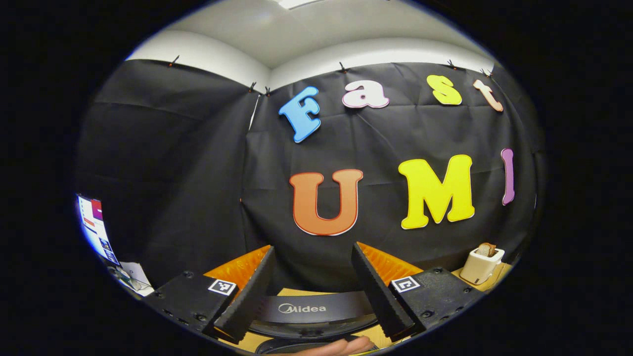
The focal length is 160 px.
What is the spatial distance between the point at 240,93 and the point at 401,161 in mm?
979

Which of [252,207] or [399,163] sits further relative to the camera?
[252,207]

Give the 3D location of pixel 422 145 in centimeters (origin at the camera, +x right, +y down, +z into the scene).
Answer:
(40.6, -14.7, 48.5)

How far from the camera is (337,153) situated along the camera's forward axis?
62.7 cm

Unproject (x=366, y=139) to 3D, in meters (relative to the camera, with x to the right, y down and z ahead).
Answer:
(0.205, -0.185, 0.589)

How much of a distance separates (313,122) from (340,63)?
517mm

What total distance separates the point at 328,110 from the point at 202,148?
632 mm

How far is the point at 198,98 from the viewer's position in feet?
1.797

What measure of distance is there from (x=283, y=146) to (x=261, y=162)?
13.5cm

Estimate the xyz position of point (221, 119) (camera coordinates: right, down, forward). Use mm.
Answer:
(-496, -363, 670)

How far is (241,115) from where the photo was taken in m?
0.761

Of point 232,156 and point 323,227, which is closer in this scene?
point 323,227

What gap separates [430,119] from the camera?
0.474m

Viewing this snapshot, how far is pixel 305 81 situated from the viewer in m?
0.757

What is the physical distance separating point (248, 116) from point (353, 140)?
62.9cm

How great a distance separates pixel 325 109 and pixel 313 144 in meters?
0.216

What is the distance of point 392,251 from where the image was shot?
0.473m

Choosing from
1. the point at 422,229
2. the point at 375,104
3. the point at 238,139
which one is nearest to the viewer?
the point at 422,229

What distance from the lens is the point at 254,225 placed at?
0.655 m

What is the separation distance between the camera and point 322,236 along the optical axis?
56.1 centimetres

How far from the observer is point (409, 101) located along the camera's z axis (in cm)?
52.2

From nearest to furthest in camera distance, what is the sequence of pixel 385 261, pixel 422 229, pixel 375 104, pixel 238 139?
pixel 385 261 → pixel 422 229 → pixel 375 104 → pixel 238 139
